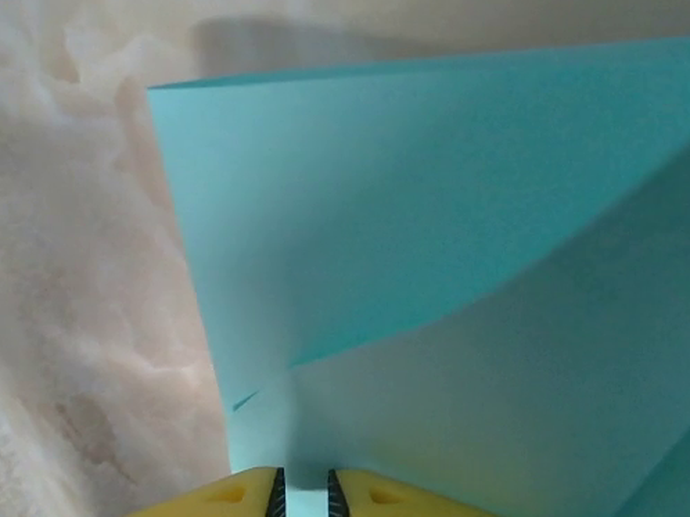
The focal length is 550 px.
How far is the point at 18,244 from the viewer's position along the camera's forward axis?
0.480ft

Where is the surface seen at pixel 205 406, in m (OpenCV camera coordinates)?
(-0.029, 0.031, 0.111)

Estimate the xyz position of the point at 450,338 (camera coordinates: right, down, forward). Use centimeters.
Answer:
(1.3, 1.0, 6.9)

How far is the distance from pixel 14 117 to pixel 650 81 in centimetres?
12.7

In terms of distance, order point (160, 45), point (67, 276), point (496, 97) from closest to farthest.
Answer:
point (496, 97) < point (160, 45) < point (67, 276)

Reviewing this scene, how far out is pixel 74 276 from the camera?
0.13 m

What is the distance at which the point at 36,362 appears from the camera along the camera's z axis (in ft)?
0.56

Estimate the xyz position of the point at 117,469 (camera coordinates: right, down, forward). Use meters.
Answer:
(-0.068, 0.063, 0.156)

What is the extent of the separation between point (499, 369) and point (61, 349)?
13.3 cm

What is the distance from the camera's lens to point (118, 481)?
159 millimetres

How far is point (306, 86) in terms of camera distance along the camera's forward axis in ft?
0.23

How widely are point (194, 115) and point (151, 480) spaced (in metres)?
0.11

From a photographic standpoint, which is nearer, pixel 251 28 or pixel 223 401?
pixel 251 28

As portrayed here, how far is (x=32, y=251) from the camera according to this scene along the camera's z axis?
142 millimetres

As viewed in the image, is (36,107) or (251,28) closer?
(251,28)

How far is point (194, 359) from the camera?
10.7cm

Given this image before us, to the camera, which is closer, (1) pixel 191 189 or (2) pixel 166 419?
(1) pixel 191 189

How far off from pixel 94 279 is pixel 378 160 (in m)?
0.09

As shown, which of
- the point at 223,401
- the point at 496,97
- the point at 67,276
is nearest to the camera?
the point at 496,97

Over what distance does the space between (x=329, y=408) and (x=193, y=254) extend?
0.04 meters

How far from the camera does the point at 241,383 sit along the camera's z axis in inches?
3.87

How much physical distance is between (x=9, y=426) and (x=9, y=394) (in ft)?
0.09

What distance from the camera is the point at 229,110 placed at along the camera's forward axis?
3.09 inches
